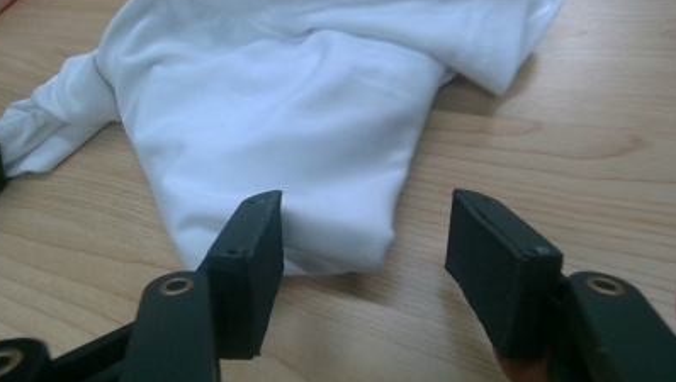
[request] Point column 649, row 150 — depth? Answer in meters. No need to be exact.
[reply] 0.13 m
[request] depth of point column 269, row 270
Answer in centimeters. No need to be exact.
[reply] 8 cm
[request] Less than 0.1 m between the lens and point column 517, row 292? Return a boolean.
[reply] True
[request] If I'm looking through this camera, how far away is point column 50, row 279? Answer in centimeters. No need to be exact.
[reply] 14 cm
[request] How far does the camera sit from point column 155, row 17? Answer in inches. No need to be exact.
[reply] 6 in
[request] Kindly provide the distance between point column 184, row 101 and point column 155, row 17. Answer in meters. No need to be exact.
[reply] 0.05 m
